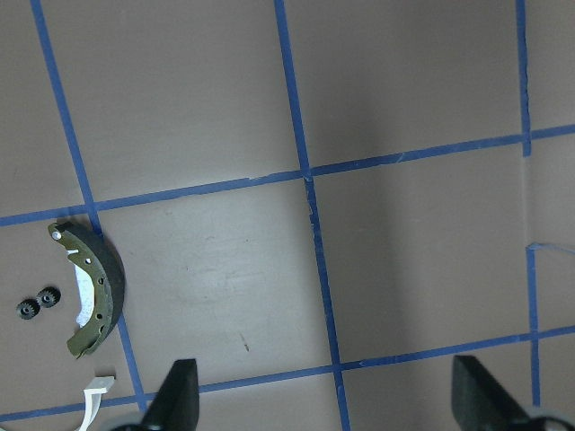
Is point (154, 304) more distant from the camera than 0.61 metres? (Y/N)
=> N.
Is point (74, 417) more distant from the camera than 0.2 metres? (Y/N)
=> Y.
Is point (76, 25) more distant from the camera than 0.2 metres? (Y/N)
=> Y.
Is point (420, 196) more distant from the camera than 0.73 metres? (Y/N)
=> N.
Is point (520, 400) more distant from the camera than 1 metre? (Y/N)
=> N.
